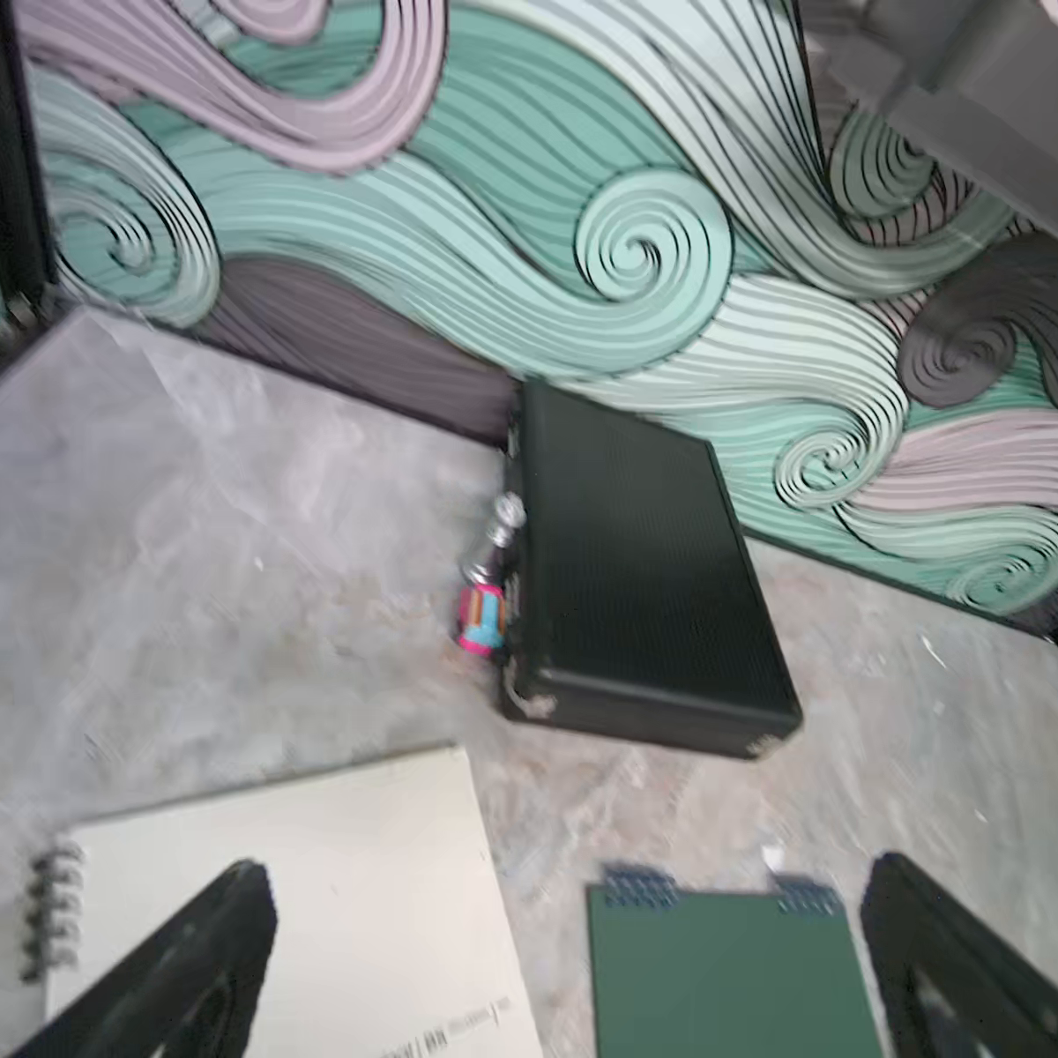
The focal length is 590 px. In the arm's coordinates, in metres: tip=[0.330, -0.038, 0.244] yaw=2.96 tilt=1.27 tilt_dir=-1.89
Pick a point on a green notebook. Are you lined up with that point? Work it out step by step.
Green notebook: at (731, 979)
Going straight down, the gripper lands at: (337, 1044)
Error right in the picture ≈ 0.206 m
Error up in the picture ≈ 0.035 m
Picture right, in the arm's axes = (cos(yaw), sin(yaw)) = (cos(2.96), sin(2.96)) = (-0.984, 0.181)
Picture up, in the arm's axes = (-sin(yaw), cos(yaw)) = (-0.181, -0.984)
Move = error right × picture right + error up × picture up = 0.206 × (-0.984, 0.181) + 0.035 × (-0.181, -0.984) = (-0.209, 0.003) m
Target = tip + move = (0.330, -0.038) + (-0.209, 0.003) = (0.121, -0.035) m
Length of the move = √((-0.209)² + 0.003²) = 0.209 m
Lined up (within 0.02 m)? 0.209 ≥ 0.02, so no
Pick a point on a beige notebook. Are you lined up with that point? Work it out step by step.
Beige notebook: at (298, 897)
Going straight down, the gripper lands at: (337, 1044)
Error right in the picture ≈ -0.030 m
Error up in the picture ≈ 0.049 m
Picture right, in the arm's axes = (cos(yaw), sin(yaw)) = (cos(2.96), sin(2.96)) = (-0.984, 0.181)
Picture up, in the arm's axes = (-sin(yaw), cos(yaw)) = (-0.181, -0.984)
Move = error right × picture right + error up × picture up = -0.030 × (-0.984, 0.181) + 0.049 × (-0.181, -0.984) = (0.021, -0.054) m
Target = tip + move = (0.330, -0.038) + (0.021, -0.054) = (0.351, -0.092) m
Length of the move = √(0.021² + (-0.054)²) = 0.058 m
Lined up (within 0.02 m)? 0.058 ≥ 0.02, so no
